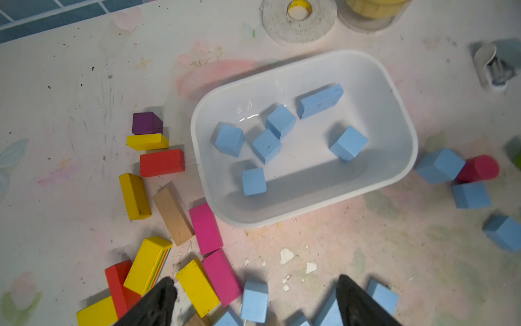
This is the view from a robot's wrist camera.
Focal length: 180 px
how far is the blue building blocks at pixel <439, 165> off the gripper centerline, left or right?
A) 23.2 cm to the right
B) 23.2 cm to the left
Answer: A
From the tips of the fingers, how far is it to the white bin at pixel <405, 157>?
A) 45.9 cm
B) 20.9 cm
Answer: B
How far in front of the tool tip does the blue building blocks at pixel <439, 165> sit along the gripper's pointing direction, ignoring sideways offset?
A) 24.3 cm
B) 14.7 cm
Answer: B
